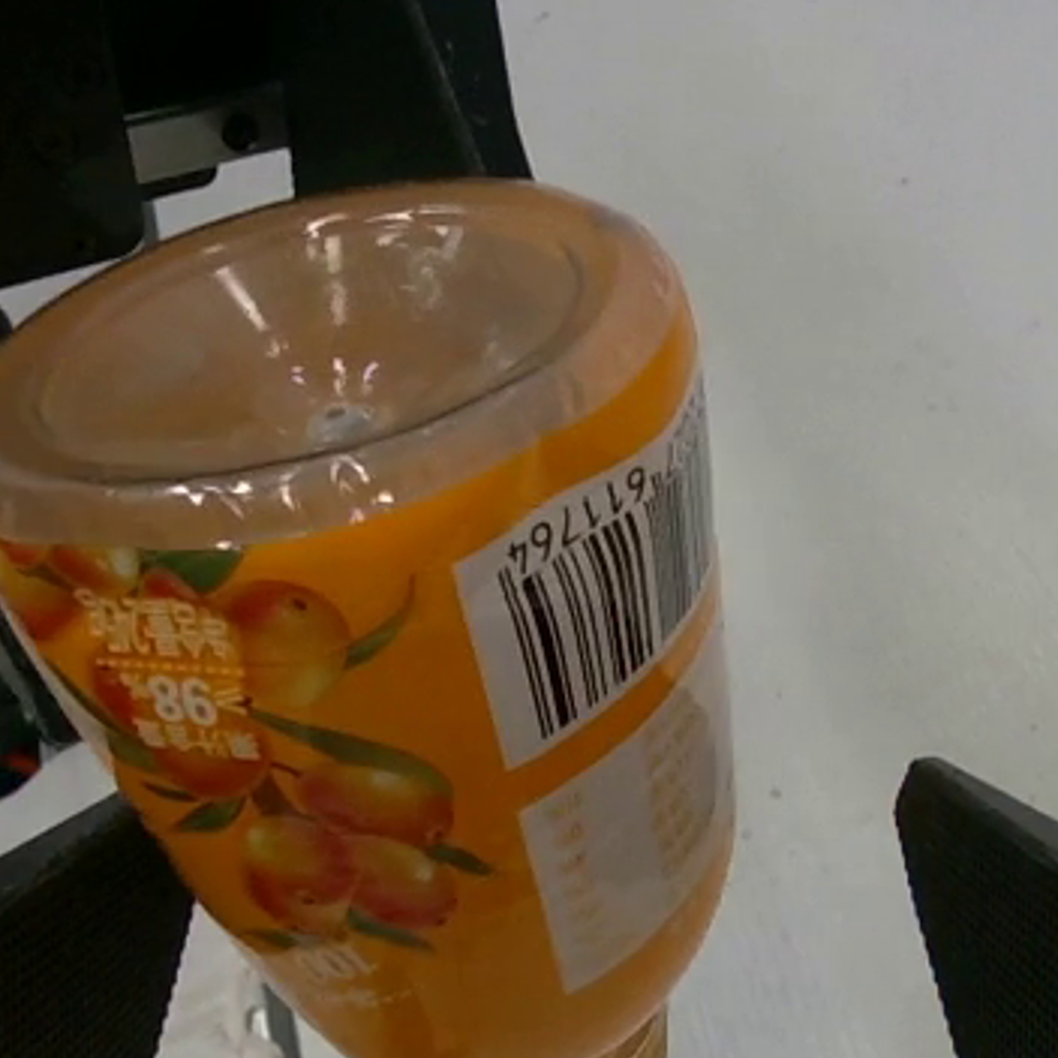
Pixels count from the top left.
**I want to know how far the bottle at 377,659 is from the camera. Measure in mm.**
Roughly 79 millimetres.

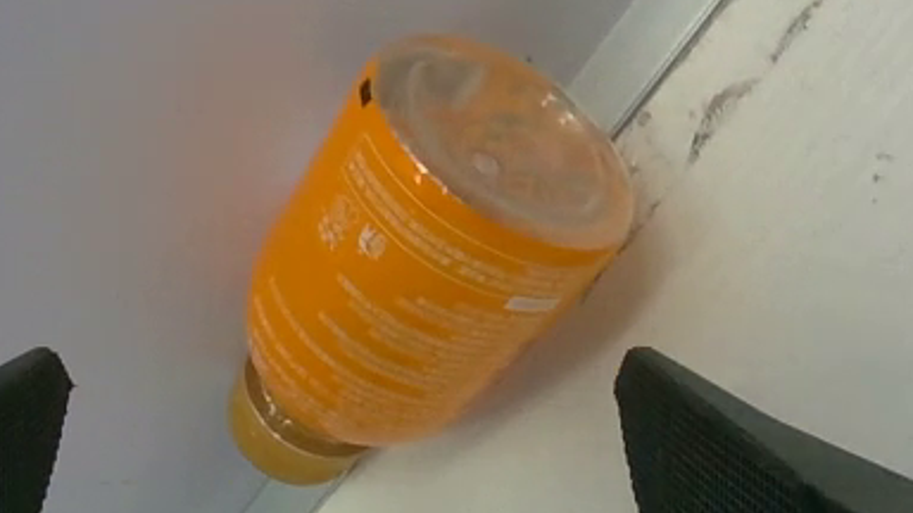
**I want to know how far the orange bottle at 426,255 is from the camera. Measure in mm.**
Roughly 168 millimetres.

